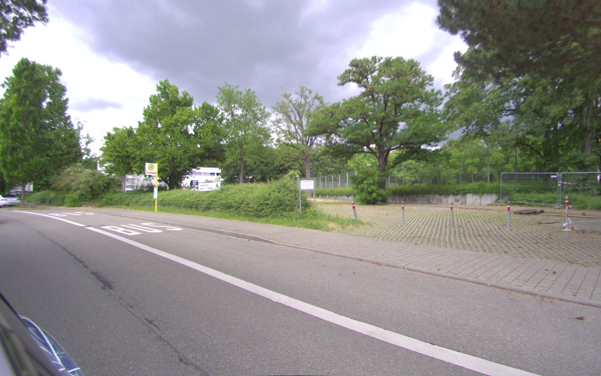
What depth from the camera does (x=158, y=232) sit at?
12.0m

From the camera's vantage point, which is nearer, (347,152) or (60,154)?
(347,152)

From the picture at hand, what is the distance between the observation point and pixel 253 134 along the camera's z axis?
35764 millimetres

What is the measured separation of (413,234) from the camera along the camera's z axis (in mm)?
9867

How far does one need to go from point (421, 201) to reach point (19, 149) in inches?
1485

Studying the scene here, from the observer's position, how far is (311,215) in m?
13.9

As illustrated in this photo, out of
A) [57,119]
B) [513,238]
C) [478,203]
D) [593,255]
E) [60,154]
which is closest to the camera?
[593,255]

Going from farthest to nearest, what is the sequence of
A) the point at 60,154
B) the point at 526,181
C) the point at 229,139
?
1. the point at 60,154
2. the point at 229,139
3. the point at 526,181

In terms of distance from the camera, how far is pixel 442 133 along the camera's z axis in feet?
78.9

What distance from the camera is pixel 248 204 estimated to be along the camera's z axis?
16.3m

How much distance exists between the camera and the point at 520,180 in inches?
987

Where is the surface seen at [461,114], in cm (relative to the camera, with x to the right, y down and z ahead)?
(1238, -526, 2340)

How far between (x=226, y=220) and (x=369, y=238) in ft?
27.9

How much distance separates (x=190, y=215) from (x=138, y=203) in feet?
37.8

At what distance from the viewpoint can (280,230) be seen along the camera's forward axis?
36.7 feet

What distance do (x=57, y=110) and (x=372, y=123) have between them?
43169mm

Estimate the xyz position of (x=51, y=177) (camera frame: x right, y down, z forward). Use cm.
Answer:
(-3072, -117, 3928)

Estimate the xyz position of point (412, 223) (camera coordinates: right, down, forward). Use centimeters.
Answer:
(474, 144, 1272)

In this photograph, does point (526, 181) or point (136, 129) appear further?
point (136, 129)

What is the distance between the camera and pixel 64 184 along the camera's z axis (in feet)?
103

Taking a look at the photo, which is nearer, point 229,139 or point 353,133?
point 353,133

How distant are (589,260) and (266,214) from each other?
10.9 m

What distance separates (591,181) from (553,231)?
40.5 feet
